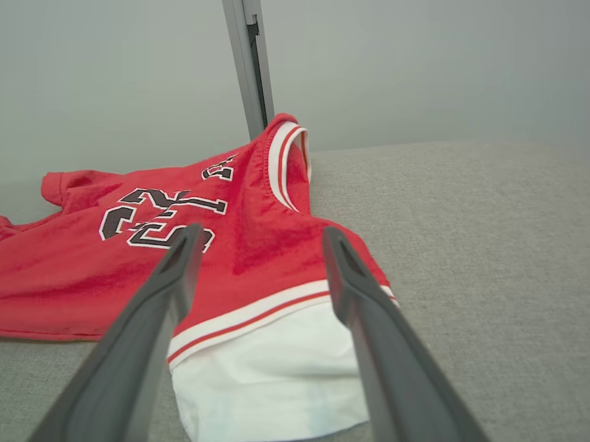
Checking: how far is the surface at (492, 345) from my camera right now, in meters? 0.187m.
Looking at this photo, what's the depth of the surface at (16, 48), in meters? 0.555m.
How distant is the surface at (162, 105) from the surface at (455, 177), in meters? 0.588m.
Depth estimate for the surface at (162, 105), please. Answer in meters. 0.630m.
